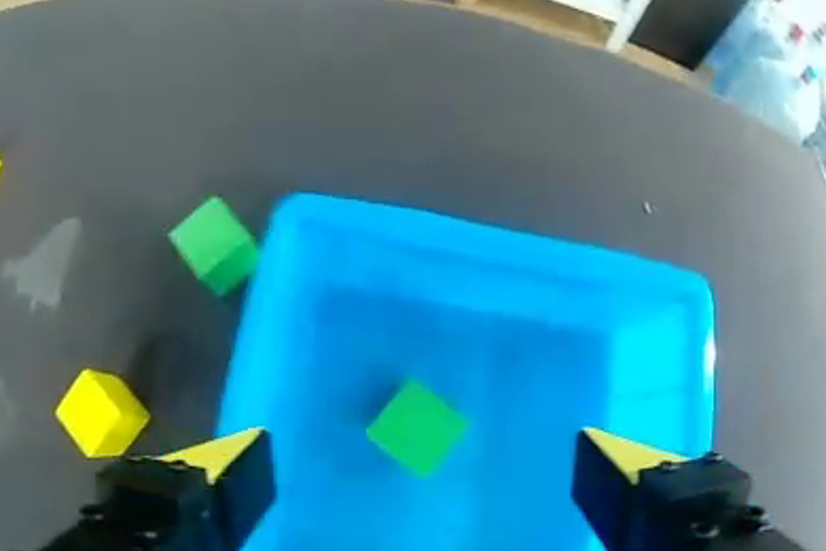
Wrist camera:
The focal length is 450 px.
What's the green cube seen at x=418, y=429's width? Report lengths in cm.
about 2.9 centimeters
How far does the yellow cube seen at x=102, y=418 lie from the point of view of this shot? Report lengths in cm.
about 15.0 centimeters
